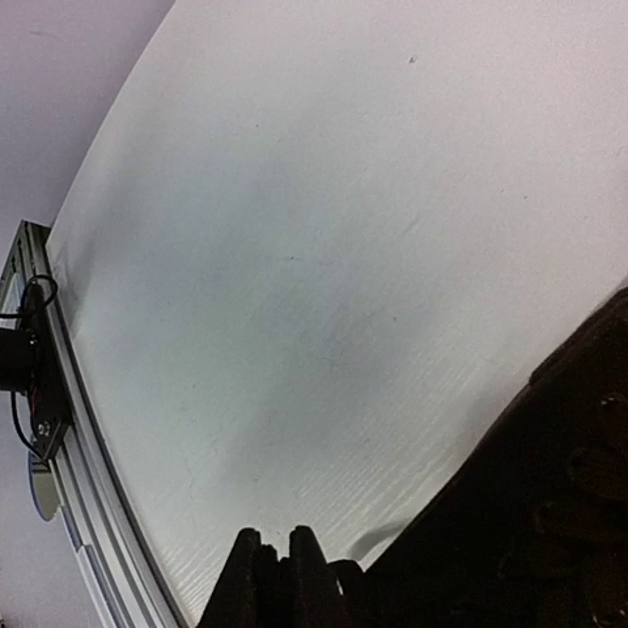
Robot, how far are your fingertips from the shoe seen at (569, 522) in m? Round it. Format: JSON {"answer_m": 0.07}
